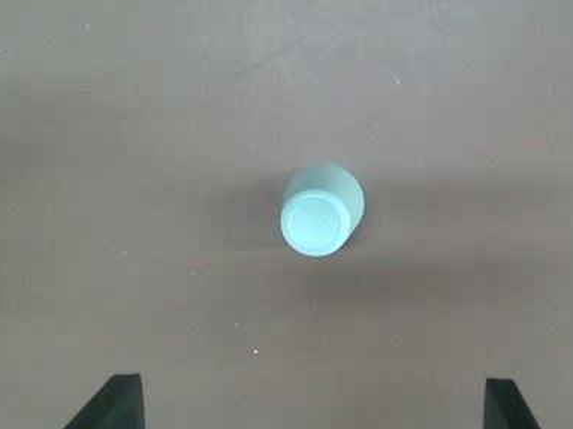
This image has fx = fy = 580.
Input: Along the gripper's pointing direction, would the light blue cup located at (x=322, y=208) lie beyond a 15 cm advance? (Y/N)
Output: Y
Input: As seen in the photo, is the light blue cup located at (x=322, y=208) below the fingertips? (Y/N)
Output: N
